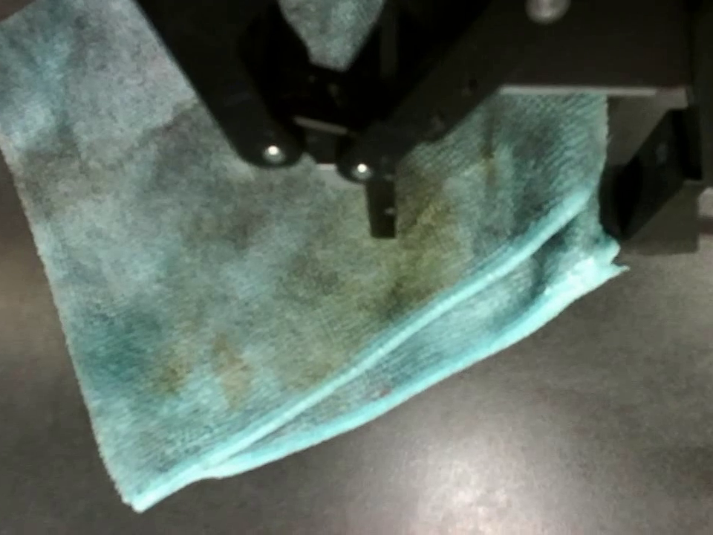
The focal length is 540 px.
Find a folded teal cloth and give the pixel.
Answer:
(215,261)

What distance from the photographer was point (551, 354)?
0.16 metres

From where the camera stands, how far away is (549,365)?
16.2 cm

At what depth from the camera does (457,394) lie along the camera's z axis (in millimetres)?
168

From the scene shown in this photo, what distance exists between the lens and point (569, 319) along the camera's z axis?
16.0 centimetres
